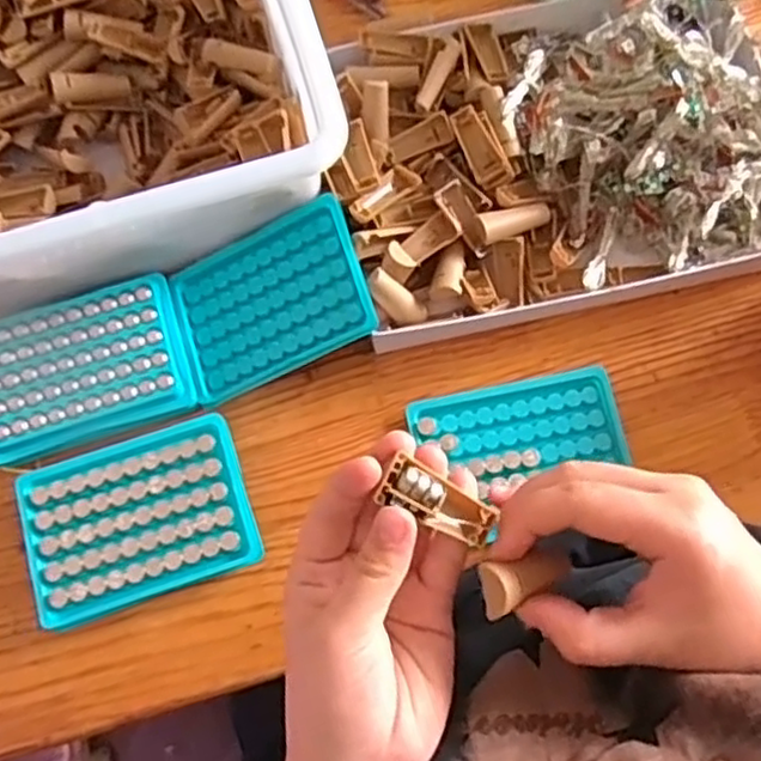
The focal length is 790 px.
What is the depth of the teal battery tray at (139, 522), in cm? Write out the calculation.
Opposite edges: (25, 558), (245, 488)
True span ≈ 13.9 cm
Span in the image = √((245 - 25)² + (558 - 488)²) = 231 px
Depth = focal length × true span / span in the image = 790 × 13.9 / 231 = 47.5 cm
